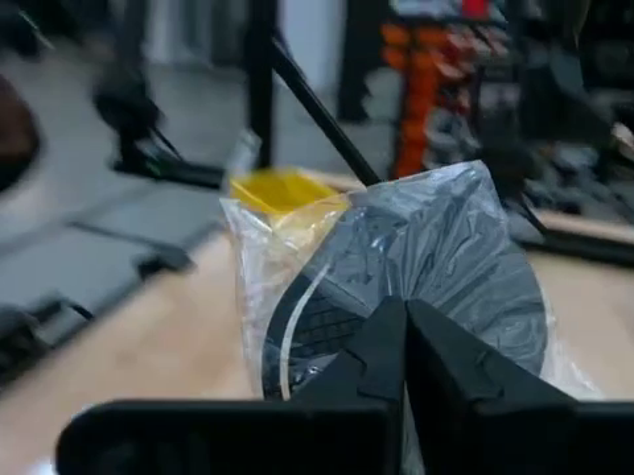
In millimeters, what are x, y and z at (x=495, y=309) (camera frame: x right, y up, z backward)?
(52, -21, -119)

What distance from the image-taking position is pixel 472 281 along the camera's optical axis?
0.122 meters

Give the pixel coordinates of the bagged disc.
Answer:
[425,293]

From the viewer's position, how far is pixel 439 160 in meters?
2.277

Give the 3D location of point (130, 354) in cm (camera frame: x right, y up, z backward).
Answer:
(-15.7, -9.9, -37.6)

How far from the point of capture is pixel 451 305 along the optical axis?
0.119 m

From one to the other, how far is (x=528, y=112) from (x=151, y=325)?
0.367 m

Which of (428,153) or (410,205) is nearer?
(410,205)

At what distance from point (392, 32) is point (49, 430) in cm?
258.2

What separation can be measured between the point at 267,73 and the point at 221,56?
4.878 m

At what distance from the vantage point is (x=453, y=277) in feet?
0.401

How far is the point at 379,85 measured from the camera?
2609 mm

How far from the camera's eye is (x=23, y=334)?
34.0 centimetres

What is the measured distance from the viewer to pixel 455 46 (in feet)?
6.892

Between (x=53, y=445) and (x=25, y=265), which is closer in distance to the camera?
(x=53, y=445)

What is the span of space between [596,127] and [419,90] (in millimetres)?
2343

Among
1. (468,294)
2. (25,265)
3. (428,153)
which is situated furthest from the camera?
(428,153)

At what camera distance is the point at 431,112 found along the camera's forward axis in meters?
2.295
